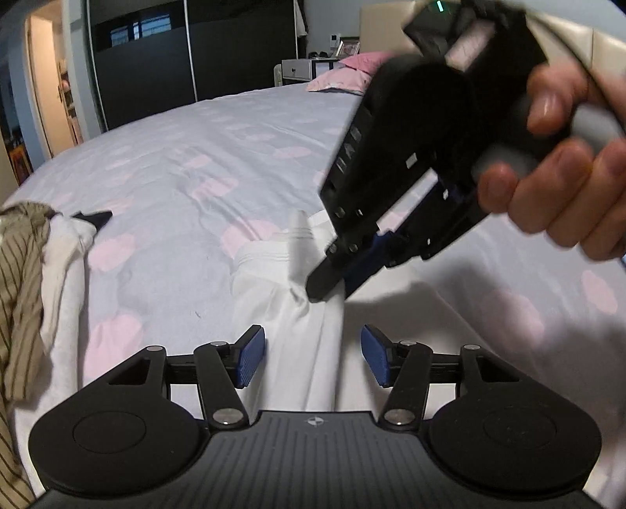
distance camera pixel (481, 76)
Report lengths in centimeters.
7.7 centimeters.
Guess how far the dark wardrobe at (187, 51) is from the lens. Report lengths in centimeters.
165.7 centimeters.
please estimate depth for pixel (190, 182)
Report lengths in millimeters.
431 millimeters.
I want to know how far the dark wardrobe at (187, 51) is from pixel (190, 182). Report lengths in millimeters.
2055 millimeters.
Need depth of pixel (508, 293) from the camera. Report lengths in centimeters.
22.5 centimeters.
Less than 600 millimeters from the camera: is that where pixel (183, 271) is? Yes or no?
Yes.
